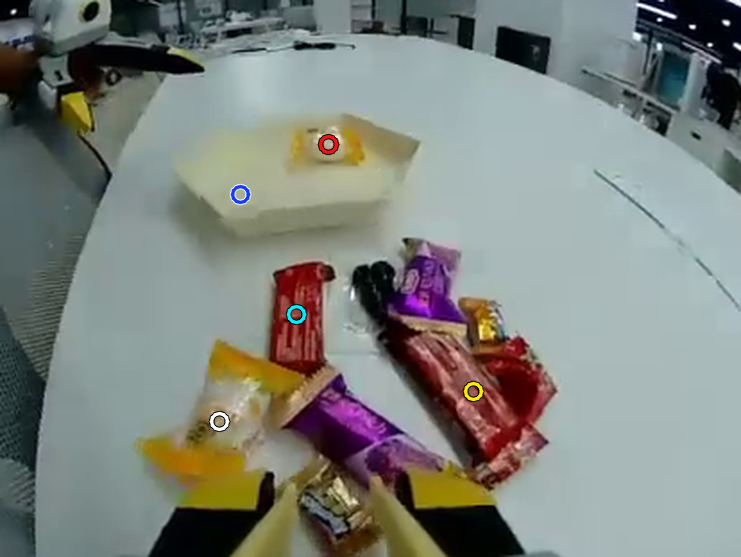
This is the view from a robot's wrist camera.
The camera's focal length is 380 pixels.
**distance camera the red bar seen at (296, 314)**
Along the camera's viewing axis, the red bar seen at (296, 314) is 0.199 m out.

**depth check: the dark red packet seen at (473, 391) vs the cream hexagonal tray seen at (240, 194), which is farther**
When the dark red packet seen at (473, 391) and the cream hexagonal tray seen at (240, 194) are compared by camera distance, the farther is the cream hexagonal tray.

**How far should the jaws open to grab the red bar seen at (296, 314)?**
The red bar seen at (296, 314) is roughly 0.029 m across.

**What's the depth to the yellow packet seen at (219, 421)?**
The yellow packet seen at (219, 421) sits 0.149 m from the camera.

